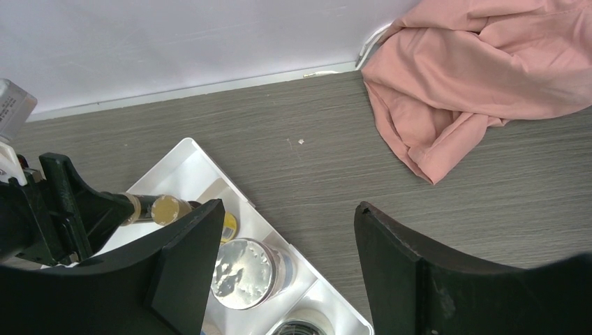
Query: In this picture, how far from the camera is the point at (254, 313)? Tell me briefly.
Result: Estimated at 377 mm.
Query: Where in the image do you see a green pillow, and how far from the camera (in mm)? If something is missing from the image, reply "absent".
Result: absent
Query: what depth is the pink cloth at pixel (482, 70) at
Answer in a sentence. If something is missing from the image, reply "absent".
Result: That's 329 mm.
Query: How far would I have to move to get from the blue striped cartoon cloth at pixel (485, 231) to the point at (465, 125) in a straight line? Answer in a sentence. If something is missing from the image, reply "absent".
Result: absent
